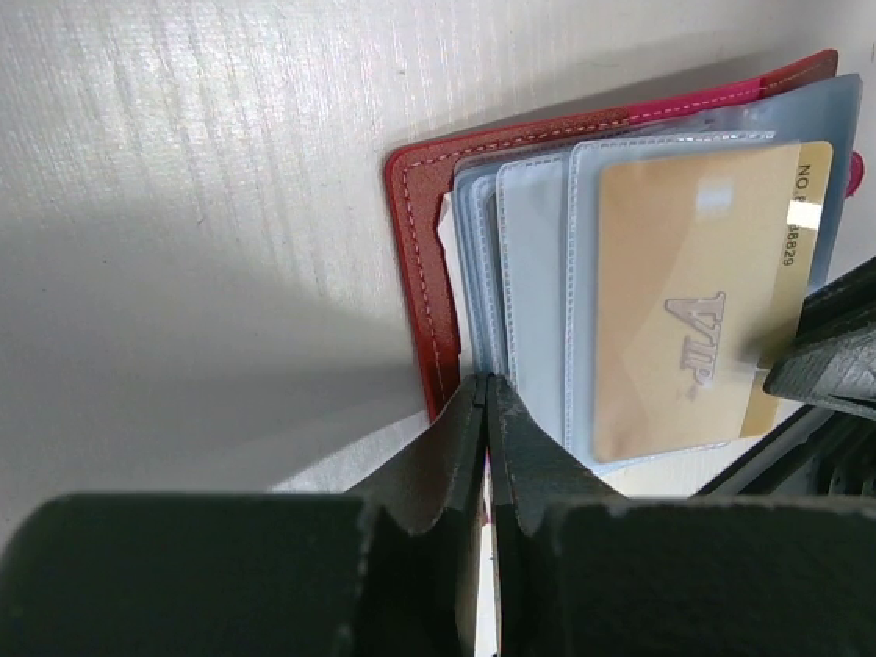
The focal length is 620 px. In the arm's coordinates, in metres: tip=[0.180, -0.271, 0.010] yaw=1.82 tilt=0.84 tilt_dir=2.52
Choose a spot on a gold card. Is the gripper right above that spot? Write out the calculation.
Gold card: pixel (707, 236)
Where the gripper would land: (474, 382)
Offset right in the image ≈ 0.040 m
Offset up in the image ≈ 0.036 m
Image right, in the arm's axes = (cos(yaw), sin(yaw)) = (cos(1.82), sin(1.82)) = (-0.247, 0.969)
Image up, in the arm's axes = (-sin(yaw), cos(yaw)) = (-0.969, -0.247)
Move = offset right * image right + offset up * image up = 0.040 * (-0.247, 0.969) + 0.036 * (-0.969, -0.247) = (-0.045, 0.030) m
Target = tip + move = (0.180, -0.271) + (-0.045, 0.030) = (0.135, -0.241) m
Length of the move = sqrt((-0.045)^2 + 0.030^2) = 0.054 m
Lined up (within 0.02 m)? 0.054 >= 0.02, so no
